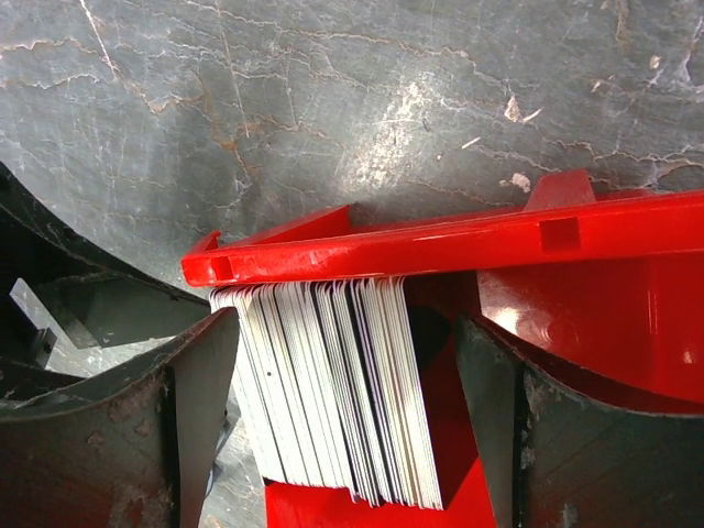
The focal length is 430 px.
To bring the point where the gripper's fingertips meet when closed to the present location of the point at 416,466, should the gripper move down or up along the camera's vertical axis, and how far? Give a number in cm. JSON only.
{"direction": "down", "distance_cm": 5.1}

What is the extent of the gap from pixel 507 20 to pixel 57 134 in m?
0.261

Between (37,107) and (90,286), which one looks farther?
(37,107)

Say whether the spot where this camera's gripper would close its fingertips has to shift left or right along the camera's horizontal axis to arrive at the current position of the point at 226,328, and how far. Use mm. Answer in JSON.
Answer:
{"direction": "left", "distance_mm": 36}

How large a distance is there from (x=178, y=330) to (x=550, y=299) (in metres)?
0.179

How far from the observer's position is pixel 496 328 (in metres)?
0.119

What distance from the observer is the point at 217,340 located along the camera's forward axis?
12.5cm

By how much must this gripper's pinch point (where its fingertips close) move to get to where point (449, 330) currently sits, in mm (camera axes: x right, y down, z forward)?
(43, 9, 30)

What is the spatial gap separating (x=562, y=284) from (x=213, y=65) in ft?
0.586

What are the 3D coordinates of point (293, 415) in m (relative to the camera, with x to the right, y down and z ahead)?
(-0.022, 0.057, 0.164)

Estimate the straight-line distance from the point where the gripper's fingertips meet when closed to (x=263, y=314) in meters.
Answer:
0.030

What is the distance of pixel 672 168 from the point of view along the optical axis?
0.137 meters

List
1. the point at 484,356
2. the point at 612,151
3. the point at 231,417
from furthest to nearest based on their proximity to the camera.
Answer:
1. the point at 231,417
2. the point at 612,151
3. the point at 484,356

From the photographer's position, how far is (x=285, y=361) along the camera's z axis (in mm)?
158

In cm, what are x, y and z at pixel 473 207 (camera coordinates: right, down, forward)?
(4.8, -2.3, 16.7)

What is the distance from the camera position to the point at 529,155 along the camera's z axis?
153mm

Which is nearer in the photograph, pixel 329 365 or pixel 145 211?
pixel 329 365

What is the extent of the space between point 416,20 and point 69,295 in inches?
7.44

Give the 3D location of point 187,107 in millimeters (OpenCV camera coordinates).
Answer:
(-81, -79, 213)

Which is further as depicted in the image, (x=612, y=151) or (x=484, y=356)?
(x=612, y=151)

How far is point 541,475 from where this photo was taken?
8.2 cm

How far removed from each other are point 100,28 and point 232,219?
122 millimetres

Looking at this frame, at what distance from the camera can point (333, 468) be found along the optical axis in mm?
163

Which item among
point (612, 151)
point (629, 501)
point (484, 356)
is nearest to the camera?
point (629, 501)

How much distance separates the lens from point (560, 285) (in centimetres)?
16.1

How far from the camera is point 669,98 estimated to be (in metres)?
0.132

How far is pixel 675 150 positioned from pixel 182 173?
0.700 ft
